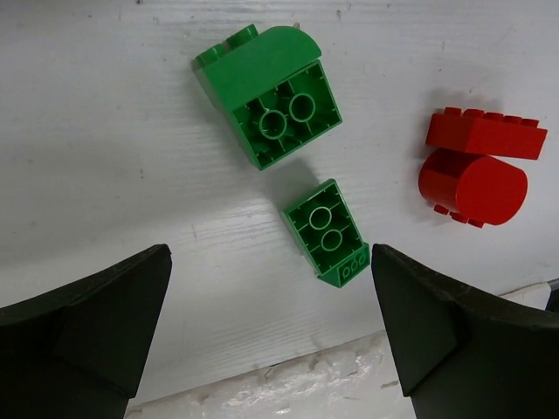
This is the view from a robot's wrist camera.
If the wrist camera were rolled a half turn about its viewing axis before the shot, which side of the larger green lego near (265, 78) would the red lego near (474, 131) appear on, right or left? left
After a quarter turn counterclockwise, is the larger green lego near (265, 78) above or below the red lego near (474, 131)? below
